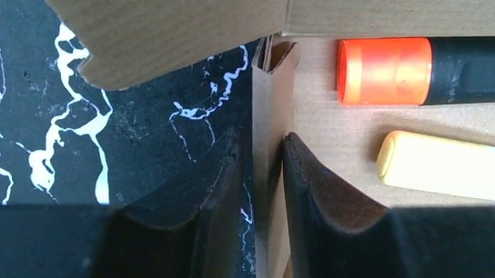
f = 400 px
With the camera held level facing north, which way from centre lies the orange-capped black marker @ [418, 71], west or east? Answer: East
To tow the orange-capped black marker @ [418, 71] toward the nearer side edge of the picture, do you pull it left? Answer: No
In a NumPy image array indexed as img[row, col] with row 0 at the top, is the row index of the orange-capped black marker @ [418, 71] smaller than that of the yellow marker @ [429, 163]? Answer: Yes
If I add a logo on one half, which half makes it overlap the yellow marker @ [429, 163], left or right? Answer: Right
